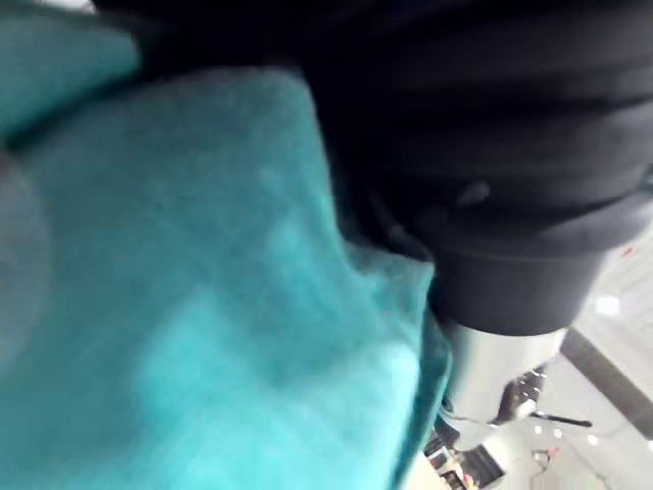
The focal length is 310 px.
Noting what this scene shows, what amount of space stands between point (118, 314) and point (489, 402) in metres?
0.193

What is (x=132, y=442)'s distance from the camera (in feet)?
0.207

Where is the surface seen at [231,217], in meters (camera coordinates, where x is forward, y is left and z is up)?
(0.089, 0.030, 0.011)

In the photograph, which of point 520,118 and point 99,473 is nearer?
point 99,473

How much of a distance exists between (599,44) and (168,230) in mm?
122

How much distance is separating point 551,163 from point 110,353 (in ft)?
0.441

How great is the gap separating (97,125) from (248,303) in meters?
0.055

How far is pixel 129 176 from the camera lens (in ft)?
0.252

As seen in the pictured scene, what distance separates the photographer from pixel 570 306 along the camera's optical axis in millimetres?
138

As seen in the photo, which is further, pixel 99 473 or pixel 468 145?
pixel 468 145

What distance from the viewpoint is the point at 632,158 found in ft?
0.317

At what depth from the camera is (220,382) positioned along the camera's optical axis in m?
0.090

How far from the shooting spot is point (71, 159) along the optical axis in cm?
6.3

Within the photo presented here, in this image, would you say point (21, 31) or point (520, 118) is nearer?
point (21, 31)

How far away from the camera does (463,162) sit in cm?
9.9

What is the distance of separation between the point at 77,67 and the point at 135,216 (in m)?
0.033

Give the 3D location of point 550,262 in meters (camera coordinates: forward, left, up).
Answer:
(0.120, -0.083, -0.003)

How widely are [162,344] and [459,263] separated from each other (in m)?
0.111

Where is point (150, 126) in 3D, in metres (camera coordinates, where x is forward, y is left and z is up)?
(0.079, 0.047, 0.033)

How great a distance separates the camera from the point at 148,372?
0.262 ft

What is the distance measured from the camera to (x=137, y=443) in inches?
2.47
